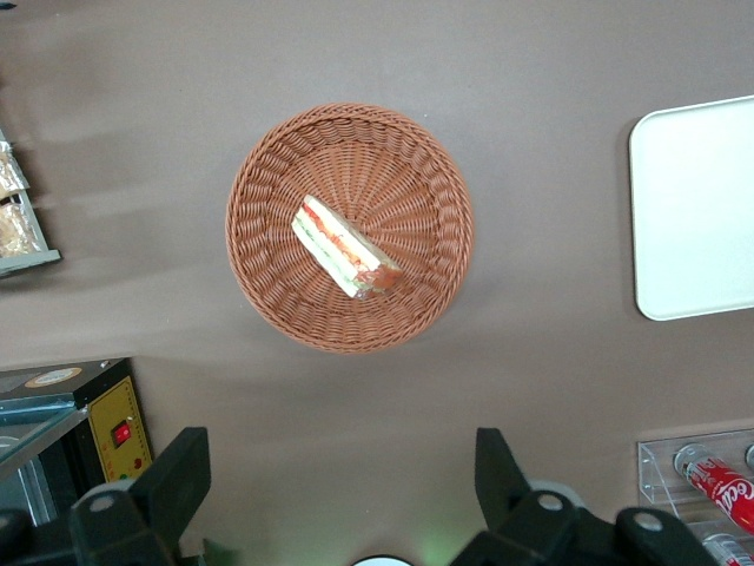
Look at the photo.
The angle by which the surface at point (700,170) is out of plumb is 90°.
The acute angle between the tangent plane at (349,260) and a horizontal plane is 44°.
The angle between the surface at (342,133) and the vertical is 31°.
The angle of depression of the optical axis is 79°.
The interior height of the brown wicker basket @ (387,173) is 44 millimetres.
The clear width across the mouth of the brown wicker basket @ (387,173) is 275 millimetres.
